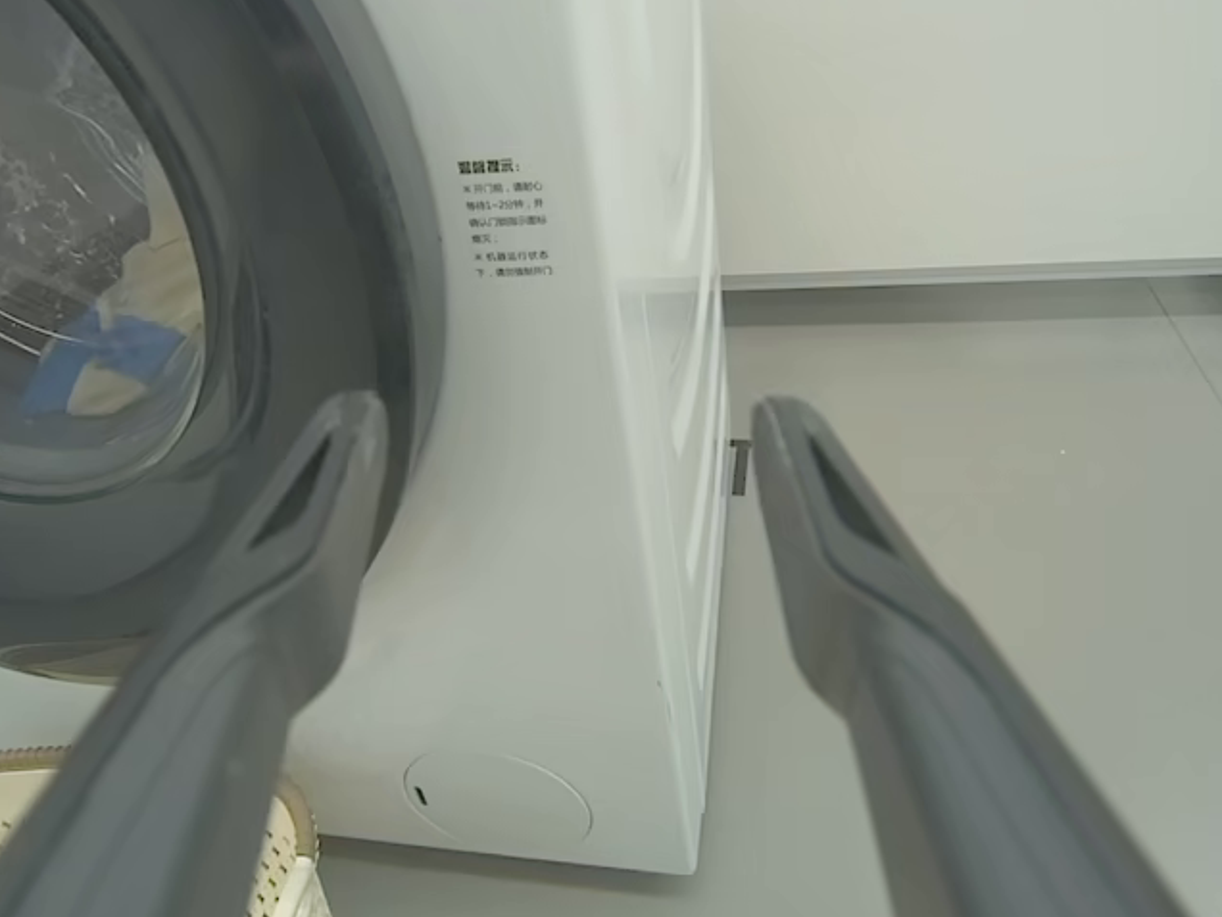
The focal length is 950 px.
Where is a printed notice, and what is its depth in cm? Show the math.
Pixel: (502, 189)
Opposite edges: (500, 159), (515, 279)
Apparent size = √((515 - 500)² + (279 - 159)²) = 121 px
Real size ≈ 4.1 cm
Depth = focal length · real size / apparent size = 950 · 4.1 / 121 = 32.2 cm
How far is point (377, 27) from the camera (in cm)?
28.8
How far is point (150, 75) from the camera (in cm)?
29.7
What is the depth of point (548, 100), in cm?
29.0
